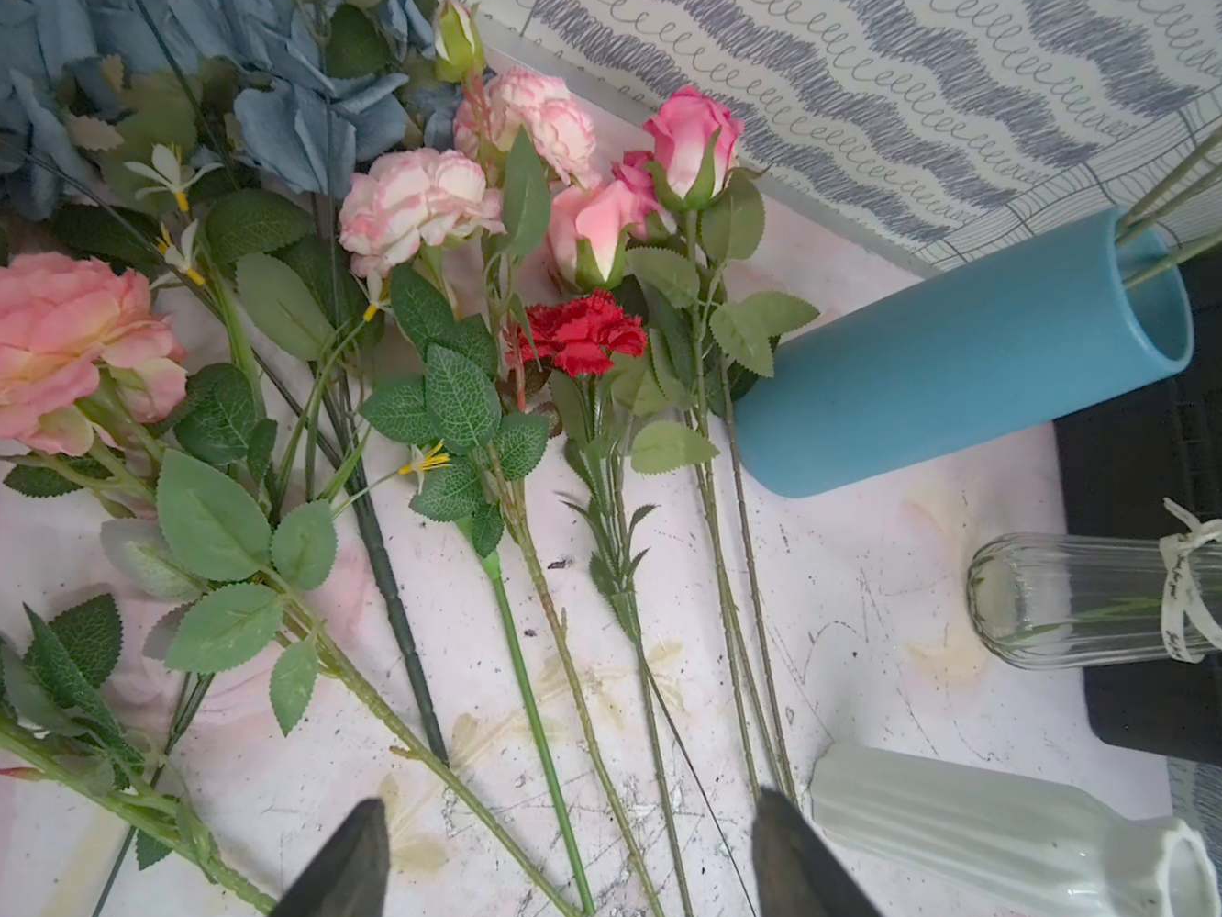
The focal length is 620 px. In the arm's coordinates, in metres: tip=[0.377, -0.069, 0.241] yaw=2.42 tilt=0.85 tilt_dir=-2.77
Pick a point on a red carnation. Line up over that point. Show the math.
Red carnation: pixel (587, 329)
Spot straight below the gripper: (348, 718)
Offset right in the image ≈ 0.088 m
Offset up in the image ≈ 0.174 m
Image right, in the arm's axes = (cos(yaw), sin(yaw)) = (cos(2.42), sin(2.42)) = (-0.751, 0.661)
Image up, in the arm's axes = (-sin(yaw), cos(yaw)) = (-0.661, -0.751)
Move = offset right × image right + offset up × image up = 0.088 × (-0.751, 0.661) + 0.174 × (-0.661, -0.751) = (-0.181, -0.073) m
New position = tip + move = (0.377, -0.069) + (-0.181, -0.073) = (0.196, -0.142) m
Distance to move = √((-0.181)² + (-0.073)²) = 0.195 m
Already lined up (within 0.02 m)? 0.195 ≥ 0.02, so no
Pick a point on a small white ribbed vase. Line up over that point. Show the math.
Small white ribbed vase: pixel (1009, 834)
Spot straight below the gripper: (348, 718)
Offset right in the image ≈ 0.289 m
Offset up in the image ≈ -0.052 m
Image right, in the arm's axes = (cos(yaw), sin(yaw)) = (cos(2.42), sin(2.42)) = (-0.751, 0.661)
Image up, in the arm's axes = (-sin(yaw), cos(yaw)) = (-0.661, -0.751)
Move = offset right × image right + offset up × image up = 0.289 × (-0.751, 0.661) + (-0.052) × (-0.661, -0.751) = (-0.183, 0.230) m
New position = tip + move = (0.377, -0.069) + (-0.183, 0.230) = (0.194, 0.161) m
Distance to move = √((-0.183)² + 0.230²) = 0.294 m
Already lined up (within 0.02 m)? 0.294 ≥ 0.02, so no
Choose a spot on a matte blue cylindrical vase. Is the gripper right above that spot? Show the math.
Matte blue cylindrical vase: pixel (1021, 338)
Spot straight below the gripper: (348, 718)
Offset right in the image ≈ 0.239 m
Offset up in the image ≈ 0.151 m
Image right, in the arm's axes = (cos(yaw), sin(yaw)) = (cos(2.42), sin(2.42)) = (-0.751, 0.661)
Image up, in the arm's axes = (-sin(yaw), cos(yaw)) = (-0.661, -0.751)
Move = offset right × image right + offset up × image up = 0.239 × (-0.751, 0.661) + 0.151 × (-0.661, -0.751) = (-0.279, 0.045) m
New position = tip + move = (0.377, -0.069) + (-0.279, 0.045) = (0.098, -0.024) m
Distance to move = √((-0.279)² + 0.045²) = 0.283 m
Lined up (within 0.02 m)? 0.283 ≥ 0.02, so no
